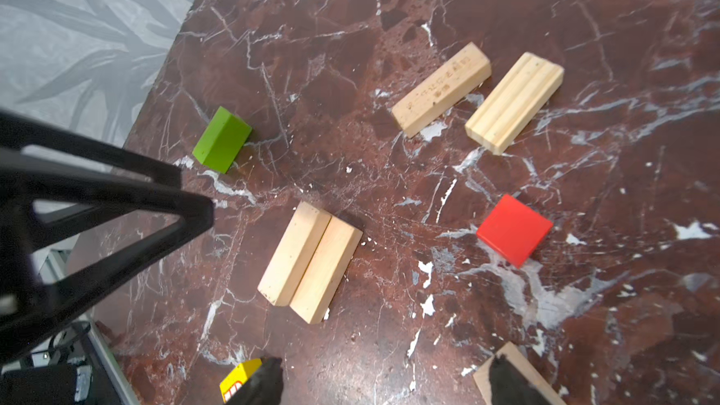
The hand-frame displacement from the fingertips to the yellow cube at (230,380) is 11.9 cm to the left, 12.3 cm down and 8.0 cm forward.
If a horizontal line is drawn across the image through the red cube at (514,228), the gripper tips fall below it.
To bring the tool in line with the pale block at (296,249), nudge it left.
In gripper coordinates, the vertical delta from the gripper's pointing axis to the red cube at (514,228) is 0.7 cm up.
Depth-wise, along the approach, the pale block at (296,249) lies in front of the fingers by 11.8 cm.
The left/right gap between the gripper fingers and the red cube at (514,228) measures 7.9 cm to the right.
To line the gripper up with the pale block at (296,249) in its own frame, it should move 6.4 cm to the left and 3.2 cm down.
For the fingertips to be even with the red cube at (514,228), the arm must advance 7.8 cm.
